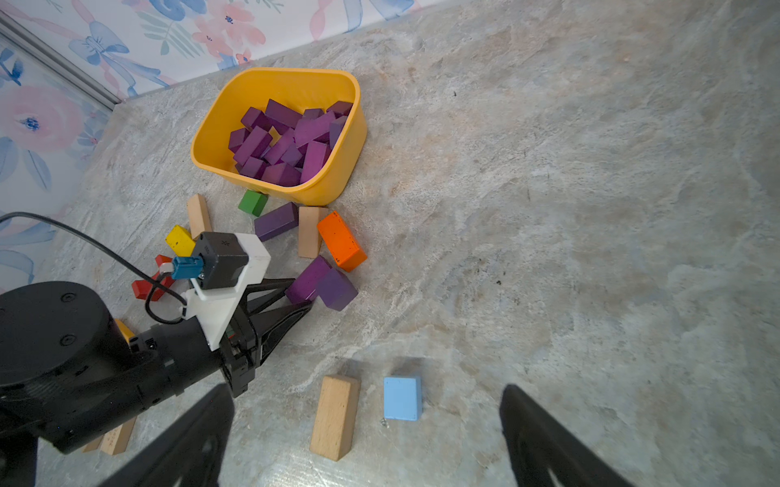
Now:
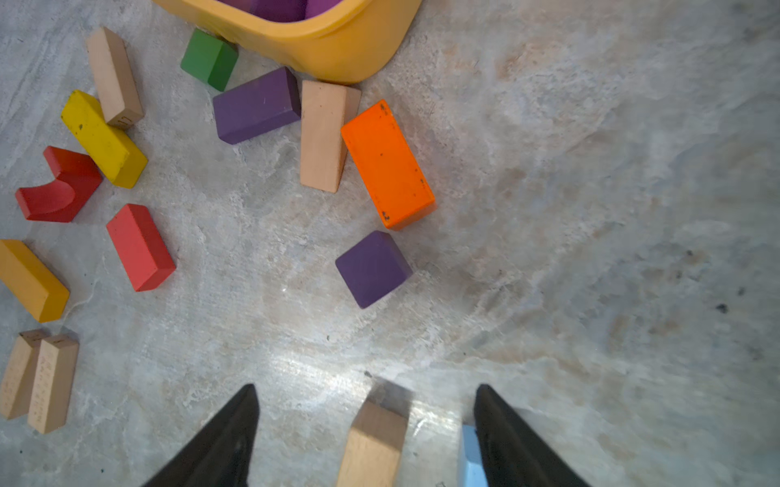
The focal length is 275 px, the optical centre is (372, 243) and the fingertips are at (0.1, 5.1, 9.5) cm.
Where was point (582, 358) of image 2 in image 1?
[444, 321]
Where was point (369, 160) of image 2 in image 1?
[329, 236]
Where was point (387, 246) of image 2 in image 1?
[343, 278]
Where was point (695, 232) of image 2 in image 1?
[480, 250]
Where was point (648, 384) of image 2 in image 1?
[477, 328]
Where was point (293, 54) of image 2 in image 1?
[295, 197]
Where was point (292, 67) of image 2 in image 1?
[295, 202]
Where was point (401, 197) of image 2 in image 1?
[344, 250]
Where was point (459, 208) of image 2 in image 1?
[378, 256]
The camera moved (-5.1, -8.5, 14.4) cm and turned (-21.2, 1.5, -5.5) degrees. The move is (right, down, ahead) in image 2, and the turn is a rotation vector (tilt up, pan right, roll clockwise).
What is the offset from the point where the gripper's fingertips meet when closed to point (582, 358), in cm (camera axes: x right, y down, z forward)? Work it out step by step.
Match in image 1: (444, 321)
Lens distortion: small
With the camera's turn undone = (444, 321) rotated by (21.2, -1.5, 5.5) degrees = (431, 223)
Shift in x = 431 − 582 = -151 px
Pixels from centre = 431 − 372 = 59 px
Depth = (focal length × move right − pixels from centre × move ahead) / shift = (275 × (-5.1) − 59 × 14.4) / (-151) = (-1402.5 − 849.6) / (-151) = -2252.1 / (-151) = 14.9 cm
Right of the camera ≈ 11.4 cm
Down from the camera ≈ 5.9 cm
From the fingertips = (right, down, depth) − fingertips = (11.4, 5.9, 14.9) − (0.1, 5.1, 9.5) = (11.3, 0.8, 5.4) cm
Between the fingers? no
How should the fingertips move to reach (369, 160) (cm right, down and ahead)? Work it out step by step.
Match in image 1: (329, 236)
Lens distortion: small
With the camera's turn undone = (329, 236) rotated by (21.2, -1.5, 5.5) degrees = (324, 123)
Shift in x = 324 − 369 = -45 px
Pixels from centre = 324 − 372 = -48 px
Depth = (focal length × move right − pixels from centre × move ahead) / shift = (275 × (-5.1) − (-48) × 14.4) / (-45) = (-1402.5 − (-691.2)) / (-45) = -711.3 / (-45) = 15.8 cm
Right of the camera ≈ -0.2 cm
Down from the camera ≈ -4.4 cm
From the fingertips = (right, down, depth) − fingertips = (-0.2, -4.4, 15.8) − (0.1, 5.1, 9.5) = (-0.3, -9.5, 6.3) cm
Between the fingers? no
